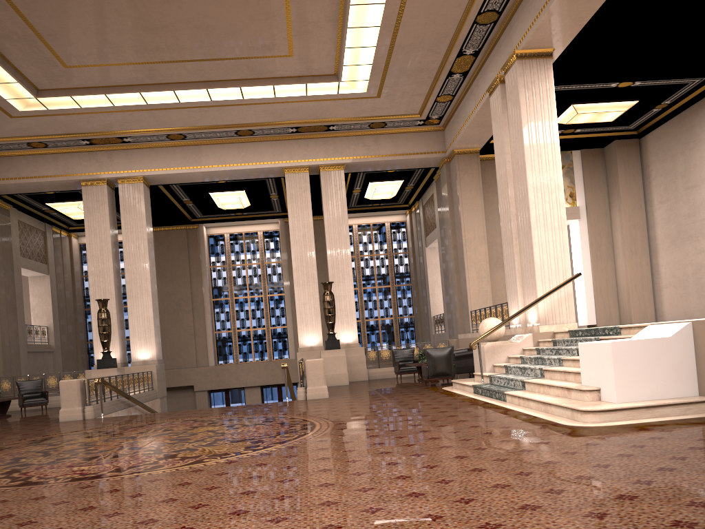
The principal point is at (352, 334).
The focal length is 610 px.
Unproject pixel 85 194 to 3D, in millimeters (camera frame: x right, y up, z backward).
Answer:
(-7602, 3976, -17285)

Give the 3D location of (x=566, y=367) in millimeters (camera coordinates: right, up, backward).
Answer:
(3026, -471, -8587)

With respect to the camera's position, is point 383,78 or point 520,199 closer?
point 520,199

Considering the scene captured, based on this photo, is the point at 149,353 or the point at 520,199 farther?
the point at 149,353

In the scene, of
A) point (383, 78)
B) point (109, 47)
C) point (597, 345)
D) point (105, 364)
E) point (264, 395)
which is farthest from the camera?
point (264, 395)

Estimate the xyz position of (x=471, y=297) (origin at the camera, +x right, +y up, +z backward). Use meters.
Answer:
(3.37, 1.03, -17.24)

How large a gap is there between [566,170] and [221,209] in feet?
40.0

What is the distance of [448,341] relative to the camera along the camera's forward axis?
59.0 ft

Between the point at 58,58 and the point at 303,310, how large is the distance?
851 cm

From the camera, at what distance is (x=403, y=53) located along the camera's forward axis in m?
13.3

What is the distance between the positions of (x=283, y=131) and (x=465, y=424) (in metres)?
12.7

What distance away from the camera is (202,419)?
10203 mm

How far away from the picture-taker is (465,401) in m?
9.38

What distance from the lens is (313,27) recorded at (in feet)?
39.9

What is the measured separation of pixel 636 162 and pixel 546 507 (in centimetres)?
1707

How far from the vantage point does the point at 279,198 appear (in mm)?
21667

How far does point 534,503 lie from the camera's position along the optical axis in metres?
3.52

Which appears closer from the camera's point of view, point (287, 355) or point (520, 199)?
point (520, 199)

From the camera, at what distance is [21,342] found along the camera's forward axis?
19272mm

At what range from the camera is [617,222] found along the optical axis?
1789 cm

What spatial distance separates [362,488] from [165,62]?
11953 millimetres

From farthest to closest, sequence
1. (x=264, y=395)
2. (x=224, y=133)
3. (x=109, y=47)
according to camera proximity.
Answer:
1. (x=264, y=395)
2. (x=224, y=133)
3. (x=109, y=47)

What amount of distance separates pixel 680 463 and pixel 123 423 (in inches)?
352
